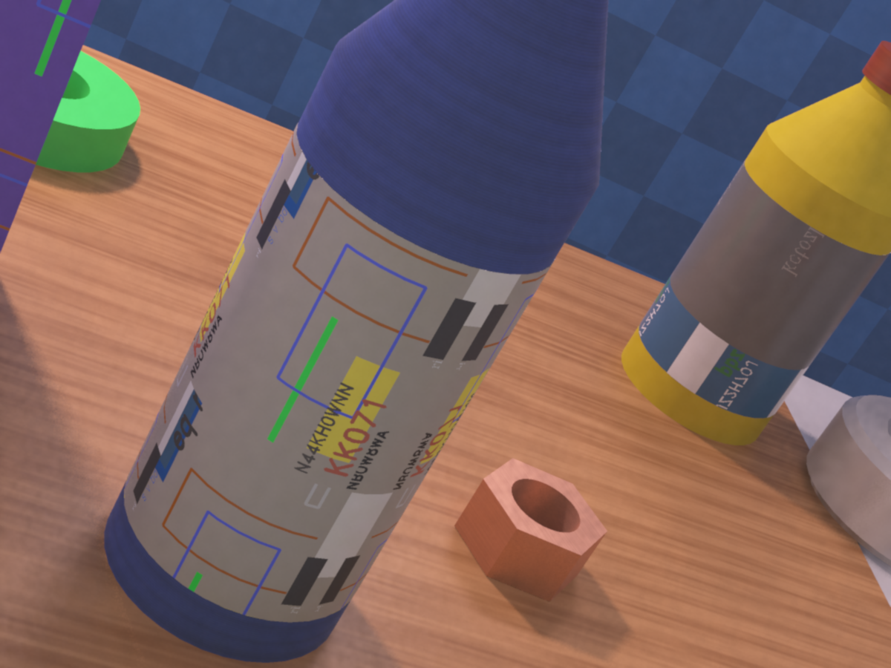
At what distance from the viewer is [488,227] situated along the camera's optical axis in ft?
1.057

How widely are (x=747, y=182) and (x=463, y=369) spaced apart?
0.915 ft

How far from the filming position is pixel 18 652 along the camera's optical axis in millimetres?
348

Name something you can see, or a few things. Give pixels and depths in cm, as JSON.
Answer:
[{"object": "nut", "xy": [523, 540], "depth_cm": 45.5}]

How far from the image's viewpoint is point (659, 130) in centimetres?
97.7

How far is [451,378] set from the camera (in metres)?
0.347

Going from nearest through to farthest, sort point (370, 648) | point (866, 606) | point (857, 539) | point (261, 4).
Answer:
point (370, 648) → point (866, 606) → point (857, 539) → point (261, 4)

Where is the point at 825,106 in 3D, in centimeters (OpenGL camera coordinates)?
(14.8, 8.9, -58.3)

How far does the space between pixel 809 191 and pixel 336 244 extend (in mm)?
294

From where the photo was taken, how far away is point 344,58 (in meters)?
0.328

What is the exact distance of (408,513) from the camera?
47.1 centimetres

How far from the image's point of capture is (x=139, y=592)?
1.239 feet

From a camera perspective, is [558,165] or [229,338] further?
[229,338]

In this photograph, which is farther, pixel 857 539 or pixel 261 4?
pixel 261 4

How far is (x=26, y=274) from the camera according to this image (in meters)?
0.480

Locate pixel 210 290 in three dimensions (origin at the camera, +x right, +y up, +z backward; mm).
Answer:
(-82, 15, -526)

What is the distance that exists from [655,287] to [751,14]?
28.8cm

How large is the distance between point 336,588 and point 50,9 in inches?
6.19
